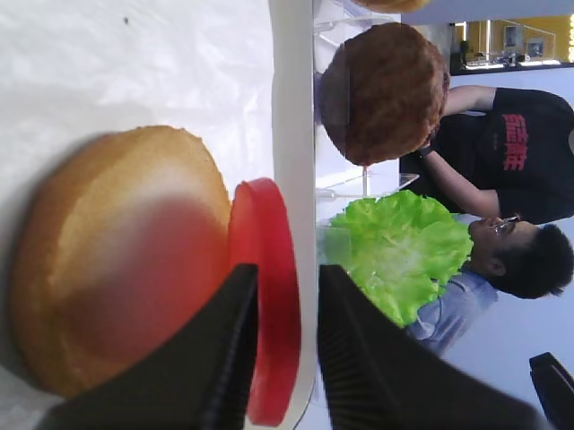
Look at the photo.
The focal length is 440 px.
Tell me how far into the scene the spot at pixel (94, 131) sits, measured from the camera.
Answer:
Around 14.3 cm.
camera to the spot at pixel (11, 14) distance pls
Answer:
Around 11.8 cm.
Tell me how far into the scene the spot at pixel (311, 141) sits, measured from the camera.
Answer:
Around 25.9 cm.
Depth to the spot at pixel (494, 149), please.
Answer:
Around 156.9 cm.
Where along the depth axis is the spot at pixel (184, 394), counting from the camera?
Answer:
Around 6.0 cm.
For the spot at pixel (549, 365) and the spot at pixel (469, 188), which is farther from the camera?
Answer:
The spot at pixel (469, 188).
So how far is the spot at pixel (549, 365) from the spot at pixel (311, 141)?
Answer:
Around 32.7 cm.
